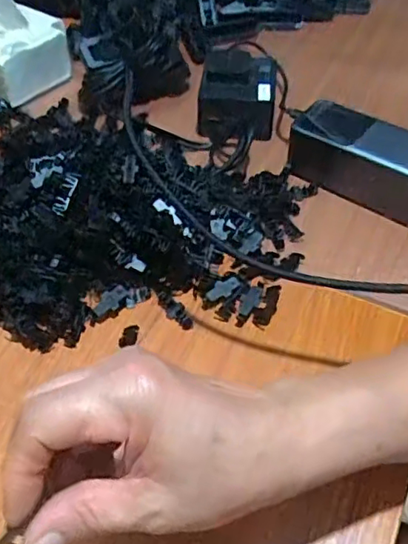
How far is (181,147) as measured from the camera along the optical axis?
518 mm

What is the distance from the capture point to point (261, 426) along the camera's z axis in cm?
24.5

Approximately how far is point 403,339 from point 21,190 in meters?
0.303

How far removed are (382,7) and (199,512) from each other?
692 mm

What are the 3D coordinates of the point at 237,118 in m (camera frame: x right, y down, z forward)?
(0.031, -0.142, 0.513)

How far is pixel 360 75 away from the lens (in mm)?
620

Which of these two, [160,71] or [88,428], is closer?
[88,428]

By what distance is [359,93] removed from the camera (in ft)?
2.019

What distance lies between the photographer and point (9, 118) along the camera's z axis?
0.550 meters

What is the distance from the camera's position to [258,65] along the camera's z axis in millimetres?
535

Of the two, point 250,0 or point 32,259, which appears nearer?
point 32,259

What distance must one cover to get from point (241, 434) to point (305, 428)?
32 mm

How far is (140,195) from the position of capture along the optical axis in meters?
0.430

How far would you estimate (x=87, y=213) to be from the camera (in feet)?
1.313

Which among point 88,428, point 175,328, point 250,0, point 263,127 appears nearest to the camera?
point 88,428

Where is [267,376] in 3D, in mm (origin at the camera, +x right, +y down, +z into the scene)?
(42, 69, 380)

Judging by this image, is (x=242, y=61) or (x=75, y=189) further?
(x=242, y=61)

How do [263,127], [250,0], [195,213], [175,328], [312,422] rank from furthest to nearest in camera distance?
1. [250,0]
2. [263,127]
3. [195,213]
4. [175,328]
5. [312,422]

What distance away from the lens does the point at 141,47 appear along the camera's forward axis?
0.539m

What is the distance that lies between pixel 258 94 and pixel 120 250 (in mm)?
211

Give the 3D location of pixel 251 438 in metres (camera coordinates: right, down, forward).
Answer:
(0.019, 0.069, 0.240)

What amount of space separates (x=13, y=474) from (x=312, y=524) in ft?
0.573

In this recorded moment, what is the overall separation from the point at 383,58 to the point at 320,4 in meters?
0.122
